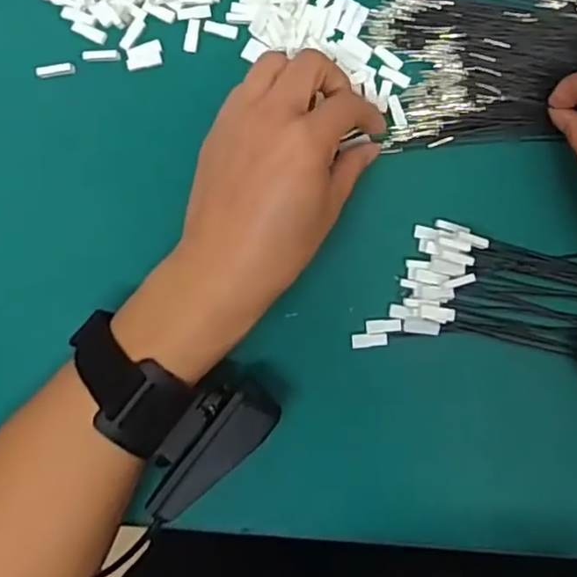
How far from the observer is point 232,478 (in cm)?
37.1

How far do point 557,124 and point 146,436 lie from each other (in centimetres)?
26.2

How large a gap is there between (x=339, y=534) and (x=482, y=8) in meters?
0.315

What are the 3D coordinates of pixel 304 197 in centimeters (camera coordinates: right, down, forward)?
(0.9, -4.4, 28.7)

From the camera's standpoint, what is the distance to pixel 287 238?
0.291 m

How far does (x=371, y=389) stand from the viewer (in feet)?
1.250

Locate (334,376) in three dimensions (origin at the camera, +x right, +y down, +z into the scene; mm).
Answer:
(30, 45, 372)

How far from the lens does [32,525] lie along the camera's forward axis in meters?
0.317

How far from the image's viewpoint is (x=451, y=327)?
0.356m

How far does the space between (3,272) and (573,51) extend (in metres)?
0.701

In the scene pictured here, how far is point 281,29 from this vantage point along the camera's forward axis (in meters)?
0.346

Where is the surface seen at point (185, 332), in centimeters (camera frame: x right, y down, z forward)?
(-4.4, 1.6, 30.4)

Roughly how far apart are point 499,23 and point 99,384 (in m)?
0.285

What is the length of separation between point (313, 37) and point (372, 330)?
0.565 feet

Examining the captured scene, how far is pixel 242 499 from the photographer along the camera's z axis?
14.69 inches

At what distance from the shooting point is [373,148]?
1.136ft

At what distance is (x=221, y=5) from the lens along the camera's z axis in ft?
1.163

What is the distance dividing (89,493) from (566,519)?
0.258 meters
